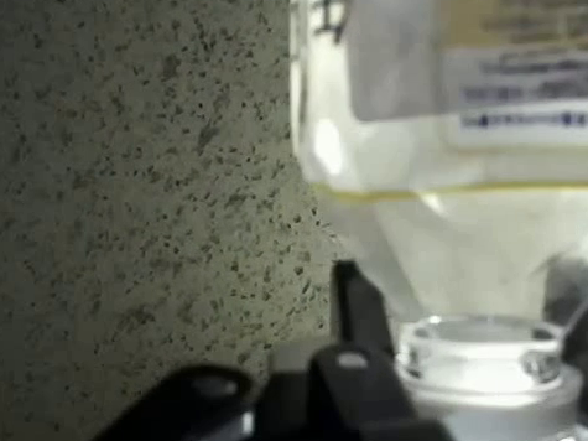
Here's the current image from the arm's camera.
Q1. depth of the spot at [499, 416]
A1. ~6 inches

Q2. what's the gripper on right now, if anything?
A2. a clear, round-rimmed piece, it seems

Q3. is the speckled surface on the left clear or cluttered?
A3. The speckled surface on the left is clear, with nothing sitting on it.

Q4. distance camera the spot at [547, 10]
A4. ~5 inches

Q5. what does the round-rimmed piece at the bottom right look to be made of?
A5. clear plastic or glass

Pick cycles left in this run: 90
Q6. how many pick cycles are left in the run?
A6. 90 pick cycles

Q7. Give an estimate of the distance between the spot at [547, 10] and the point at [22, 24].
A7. ~14 inches

